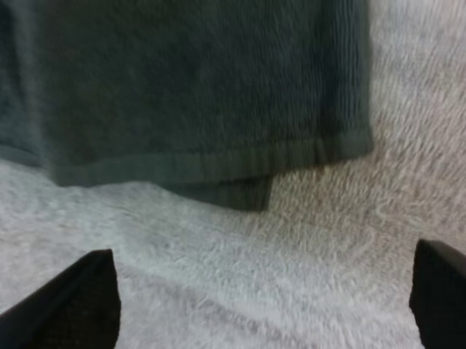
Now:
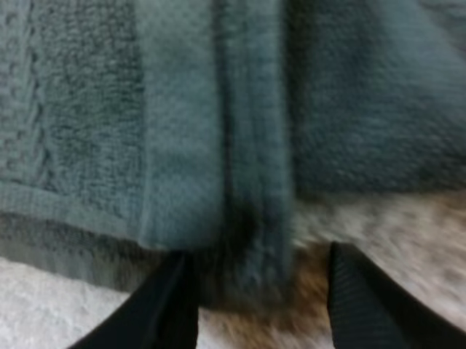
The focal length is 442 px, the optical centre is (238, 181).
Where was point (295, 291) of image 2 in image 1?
out of view
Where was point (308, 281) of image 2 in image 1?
out of view
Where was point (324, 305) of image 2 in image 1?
out of view
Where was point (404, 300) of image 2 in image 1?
on the gripper
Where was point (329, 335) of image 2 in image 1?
out of view
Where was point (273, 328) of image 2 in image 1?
out of view
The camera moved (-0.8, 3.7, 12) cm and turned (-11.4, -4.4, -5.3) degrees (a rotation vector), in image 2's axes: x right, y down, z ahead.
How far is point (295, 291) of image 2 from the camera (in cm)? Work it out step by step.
Match in image 1: out of view, so can't triangulate
Estimated depth ≈ 12.4 cm
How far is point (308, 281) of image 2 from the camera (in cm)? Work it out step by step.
Match in image 1: out of view, so can't triangulate
Estimated depth ≈ 12.3 cm
